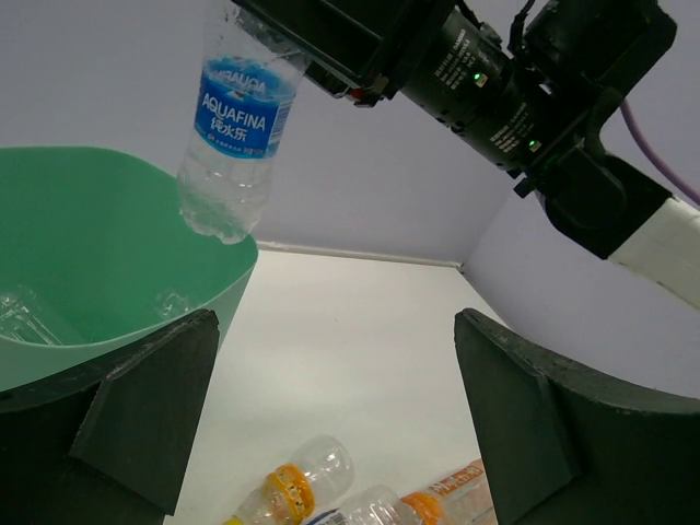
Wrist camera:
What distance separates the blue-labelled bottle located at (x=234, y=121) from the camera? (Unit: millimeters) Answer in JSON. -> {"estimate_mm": 257}
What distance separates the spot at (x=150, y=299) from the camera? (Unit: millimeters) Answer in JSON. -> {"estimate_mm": 445}
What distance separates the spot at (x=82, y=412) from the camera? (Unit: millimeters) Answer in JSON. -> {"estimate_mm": 76}
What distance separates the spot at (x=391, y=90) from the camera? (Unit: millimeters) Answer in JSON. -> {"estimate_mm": 236}
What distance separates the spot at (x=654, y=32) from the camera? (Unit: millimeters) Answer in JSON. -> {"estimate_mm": 237}
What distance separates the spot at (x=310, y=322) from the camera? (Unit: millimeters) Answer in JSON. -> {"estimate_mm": 717}
